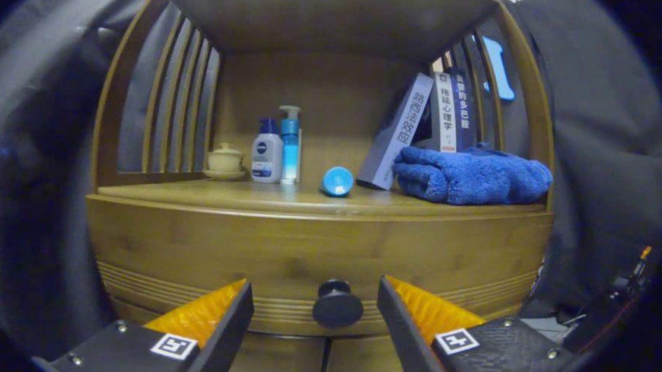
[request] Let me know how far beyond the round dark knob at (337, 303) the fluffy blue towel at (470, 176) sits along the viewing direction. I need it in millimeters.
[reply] 58
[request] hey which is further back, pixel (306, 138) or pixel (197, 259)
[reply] pixel (306, 138)
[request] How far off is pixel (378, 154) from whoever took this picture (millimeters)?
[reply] 452
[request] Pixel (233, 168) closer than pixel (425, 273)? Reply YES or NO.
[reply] NO.
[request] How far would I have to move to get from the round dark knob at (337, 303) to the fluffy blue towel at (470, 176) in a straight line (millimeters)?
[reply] 179
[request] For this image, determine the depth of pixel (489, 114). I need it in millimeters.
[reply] 349
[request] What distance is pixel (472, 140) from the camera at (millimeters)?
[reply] 391
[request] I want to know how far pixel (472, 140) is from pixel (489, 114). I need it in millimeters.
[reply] 65
